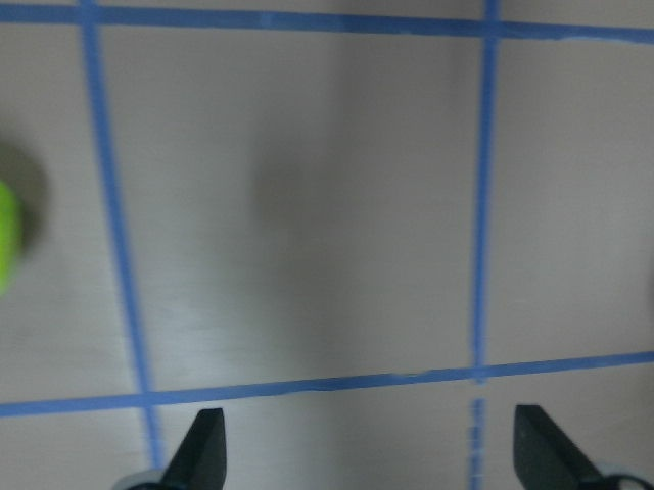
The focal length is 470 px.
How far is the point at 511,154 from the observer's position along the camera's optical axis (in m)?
0.32

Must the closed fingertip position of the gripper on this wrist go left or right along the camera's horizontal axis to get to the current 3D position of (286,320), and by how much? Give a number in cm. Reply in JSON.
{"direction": "left", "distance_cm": 4.2}

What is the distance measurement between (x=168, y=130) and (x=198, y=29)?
6.1cm

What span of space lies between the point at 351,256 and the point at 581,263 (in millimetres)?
173

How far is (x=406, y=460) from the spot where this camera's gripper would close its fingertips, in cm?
23.6

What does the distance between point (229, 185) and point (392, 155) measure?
4.21 inches

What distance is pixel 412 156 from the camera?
31.2 cm

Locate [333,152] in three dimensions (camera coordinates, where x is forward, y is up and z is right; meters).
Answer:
(0.303, 0.060, 0.002)

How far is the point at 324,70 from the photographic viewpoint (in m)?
0.29

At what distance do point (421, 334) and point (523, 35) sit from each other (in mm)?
211

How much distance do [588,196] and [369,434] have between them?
23.5 centimetres

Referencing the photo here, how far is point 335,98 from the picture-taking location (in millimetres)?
296

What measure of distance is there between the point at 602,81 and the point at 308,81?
200 millimetres

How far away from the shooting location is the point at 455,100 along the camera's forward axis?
1.008 ft

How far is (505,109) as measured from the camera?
313 mm

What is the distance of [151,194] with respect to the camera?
0.29 m

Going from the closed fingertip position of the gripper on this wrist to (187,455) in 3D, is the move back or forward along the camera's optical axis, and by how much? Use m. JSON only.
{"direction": "back", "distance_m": 0.042}

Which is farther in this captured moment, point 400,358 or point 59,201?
point 400,358

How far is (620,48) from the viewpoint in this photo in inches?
12.43

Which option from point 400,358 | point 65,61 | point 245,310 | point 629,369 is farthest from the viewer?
point 629,369

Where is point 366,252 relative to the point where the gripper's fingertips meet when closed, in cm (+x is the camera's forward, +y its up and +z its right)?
(16.2, 5.4, 1.2)

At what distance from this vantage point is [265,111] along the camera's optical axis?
29.2 cm

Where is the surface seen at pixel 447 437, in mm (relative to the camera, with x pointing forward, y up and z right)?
(365, -147, 90)

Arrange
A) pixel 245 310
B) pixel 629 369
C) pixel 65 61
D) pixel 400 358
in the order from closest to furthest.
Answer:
pixel 65 61 → pixel 245 310 → pixel 400 358 → pixel 629 369

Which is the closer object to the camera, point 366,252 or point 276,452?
point 366,252

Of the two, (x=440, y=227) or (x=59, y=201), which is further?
(x=440, y=227)

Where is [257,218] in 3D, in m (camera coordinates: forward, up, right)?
(0.306, 0.018, -0.047)
